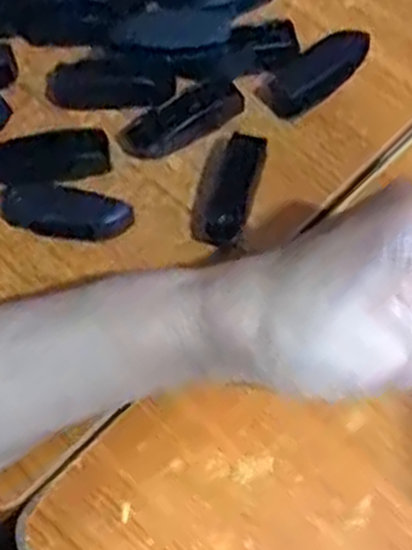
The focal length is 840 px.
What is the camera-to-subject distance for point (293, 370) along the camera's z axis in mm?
287

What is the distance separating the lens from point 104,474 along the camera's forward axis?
1.067 ft

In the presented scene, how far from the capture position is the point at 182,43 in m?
0.420

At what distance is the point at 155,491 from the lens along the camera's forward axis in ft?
1.056

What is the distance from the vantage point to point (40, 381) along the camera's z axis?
29.8 centimetres

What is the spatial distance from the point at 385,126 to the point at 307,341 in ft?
0.524

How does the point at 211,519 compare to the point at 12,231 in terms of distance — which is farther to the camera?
the point at 12,231

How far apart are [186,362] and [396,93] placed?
19.2cm

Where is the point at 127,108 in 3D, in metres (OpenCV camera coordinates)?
(-0.037, -0.077, 0.415)

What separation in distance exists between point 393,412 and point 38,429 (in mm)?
140

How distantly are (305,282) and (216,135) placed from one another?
135 mm

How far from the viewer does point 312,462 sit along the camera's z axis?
1.068ft

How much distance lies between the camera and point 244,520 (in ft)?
1.033

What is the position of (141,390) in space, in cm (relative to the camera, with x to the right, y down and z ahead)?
(-2.4, 4.3, 30.5)

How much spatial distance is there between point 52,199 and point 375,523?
0.200 meters

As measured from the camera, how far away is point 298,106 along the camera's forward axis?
413mm

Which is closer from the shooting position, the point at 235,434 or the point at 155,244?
the point at 235,434

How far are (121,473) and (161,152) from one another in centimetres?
15.5

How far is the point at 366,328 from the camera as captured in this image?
0.927ft

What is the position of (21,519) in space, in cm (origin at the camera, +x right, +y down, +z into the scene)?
(-7.3, 9.6, 32.0)

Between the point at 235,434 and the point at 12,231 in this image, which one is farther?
the point at 12,231
